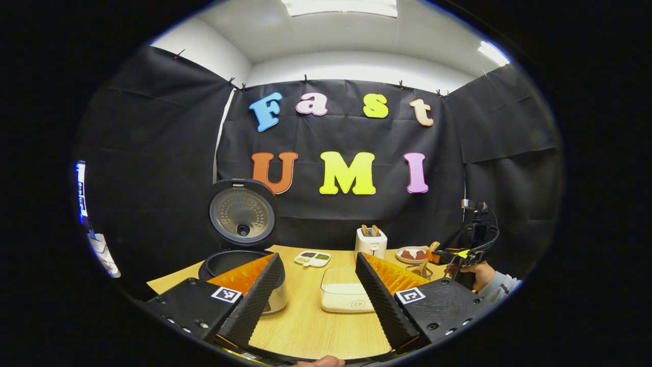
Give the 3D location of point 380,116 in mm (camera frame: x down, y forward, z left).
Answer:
(-512, 950, -366)

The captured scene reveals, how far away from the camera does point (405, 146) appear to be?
3.013 ft

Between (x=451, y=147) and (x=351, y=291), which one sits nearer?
(x=351, y=291)

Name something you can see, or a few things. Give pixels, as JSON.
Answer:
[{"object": "table", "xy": [305, 326]}]

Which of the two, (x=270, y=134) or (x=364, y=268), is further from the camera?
(x=270, y=134)

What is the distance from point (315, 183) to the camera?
933mm

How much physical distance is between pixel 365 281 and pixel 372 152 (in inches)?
36.19

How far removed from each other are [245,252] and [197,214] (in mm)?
694

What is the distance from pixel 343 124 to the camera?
0.954 m

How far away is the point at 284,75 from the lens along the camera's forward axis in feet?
3.382

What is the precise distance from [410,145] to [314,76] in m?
0.944

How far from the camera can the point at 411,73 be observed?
1033 millimetres

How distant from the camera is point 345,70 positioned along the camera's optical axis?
3.382 ft

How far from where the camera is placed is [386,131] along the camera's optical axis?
94.0 centimetres

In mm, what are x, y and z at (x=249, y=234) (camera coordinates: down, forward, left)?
(171, 429, 228)

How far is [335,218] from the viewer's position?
903mm

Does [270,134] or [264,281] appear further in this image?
[270,134]

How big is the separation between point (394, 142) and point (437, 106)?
1.889 ft
